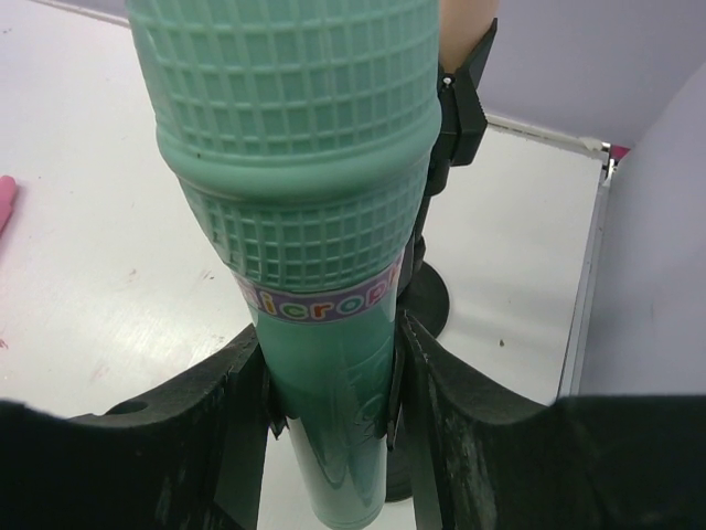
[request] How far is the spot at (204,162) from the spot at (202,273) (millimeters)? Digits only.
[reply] 453
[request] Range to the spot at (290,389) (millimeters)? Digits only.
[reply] 112
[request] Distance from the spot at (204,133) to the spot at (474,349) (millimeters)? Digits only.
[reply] 428
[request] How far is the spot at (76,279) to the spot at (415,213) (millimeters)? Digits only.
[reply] 526
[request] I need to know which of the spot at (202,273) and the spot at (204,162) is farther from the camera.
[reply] spot at (202,273)
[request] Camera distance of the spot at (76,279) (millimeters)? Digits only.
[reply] 491
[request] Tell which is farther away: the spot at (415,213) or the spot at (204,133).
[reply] spot at (415,213)
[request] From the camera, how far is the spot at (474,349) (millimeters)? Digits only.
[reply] 450
